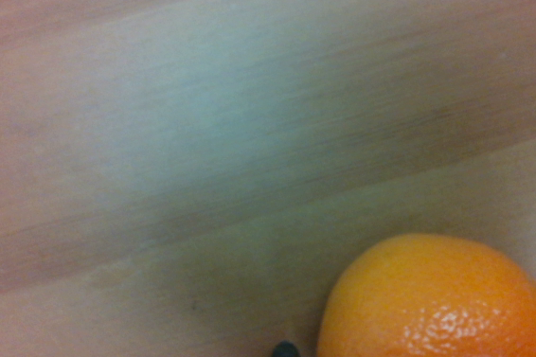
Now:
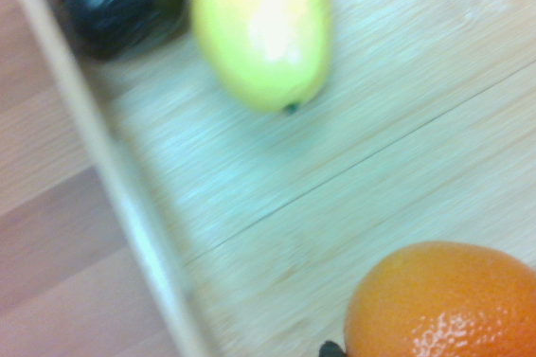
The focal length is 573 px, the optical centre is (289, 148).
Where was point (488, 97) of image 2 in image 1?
out of view
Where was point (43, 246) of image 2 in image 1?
out of view
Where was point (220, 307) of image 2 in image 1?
out of view
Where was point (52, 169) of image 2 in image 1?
out of view
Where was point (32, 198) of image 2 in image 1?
out of view
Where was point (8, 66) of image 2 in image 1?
out of view
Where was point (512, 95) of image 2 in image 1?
out of view
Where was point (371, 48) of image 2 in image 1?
out of view
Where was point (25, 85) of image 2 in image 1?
out of view
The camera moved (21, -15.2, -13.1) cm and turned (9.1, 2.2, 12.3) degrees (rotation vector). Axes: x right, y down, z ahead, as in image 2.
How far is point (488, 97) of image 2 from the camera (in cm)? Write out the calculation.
In image 1: out of view, so can't triangulate
Estimated depth ≈ 26.4 cm
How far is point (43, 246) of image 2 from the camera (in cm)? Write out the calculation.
In image 1: out of view, so can't triangulate
Estimated depth ≈ 26.1 cm
